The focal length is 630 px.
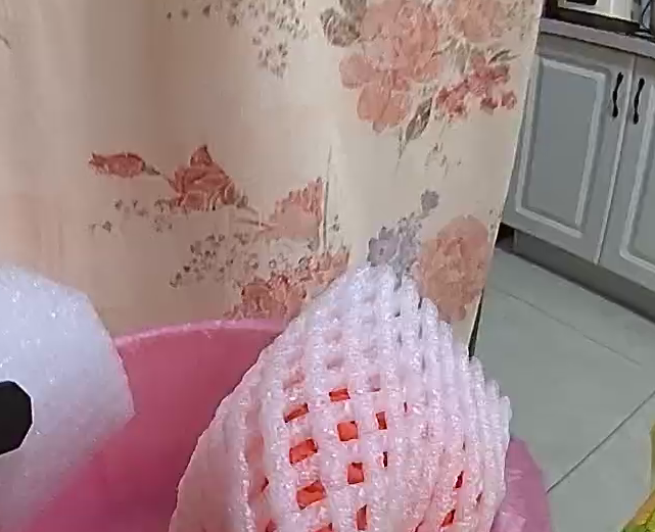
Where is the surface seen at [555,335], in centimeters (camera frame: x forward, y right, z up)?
(162.5, 61.5, -16.6)

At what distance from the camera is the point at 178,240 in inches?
15.54

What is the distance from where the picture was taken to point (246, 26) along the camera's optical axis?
13.45 inches

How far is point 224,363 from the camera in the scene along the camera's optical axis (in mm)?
317

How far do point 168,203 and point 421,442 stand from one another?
0.293 m

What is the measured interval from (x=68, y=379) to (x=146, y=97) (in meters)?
0.220

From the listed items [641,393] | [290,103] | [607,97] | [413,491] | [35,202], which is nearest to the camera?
[413,491]

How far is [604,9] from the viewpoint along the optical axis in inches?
65.15

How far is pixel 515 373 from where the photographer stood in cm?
146.9

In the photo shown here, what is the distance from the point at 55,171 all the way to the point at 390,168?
262 mm

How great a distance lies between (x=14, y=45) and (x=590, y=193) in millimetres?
1718

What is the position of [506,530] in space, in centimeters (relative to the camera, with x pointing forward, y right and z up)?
(19.0, 6.1, -8.5)

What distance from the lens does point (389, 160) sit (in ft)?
1.647

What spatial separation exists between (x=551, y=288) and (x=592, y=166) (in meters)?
0.402

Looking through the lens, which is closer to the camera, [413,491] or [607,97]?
[413,491]

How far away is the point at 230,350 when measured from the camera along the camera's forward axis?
12.39 inches

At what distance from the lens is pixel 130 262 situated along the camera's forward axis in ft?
1.286

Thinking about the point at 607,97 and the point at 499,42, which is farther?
the point at 607,97

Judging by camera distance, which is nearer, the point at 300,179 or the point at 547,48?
the point at 300,179

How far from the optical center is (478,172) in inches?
22.72

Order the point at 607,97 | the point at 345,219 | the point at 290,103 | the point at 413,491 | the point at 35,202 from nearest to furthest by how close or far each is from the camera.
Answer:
the point at 413,491 < the point at 35,202 < the point at 290,103 < the point at 345,219 < the point at 607,97

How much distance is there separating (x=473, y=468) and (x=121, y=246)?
0.308 meters

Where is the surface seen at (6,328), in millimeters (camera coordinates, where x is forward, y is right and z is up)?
(175, -98, -15)
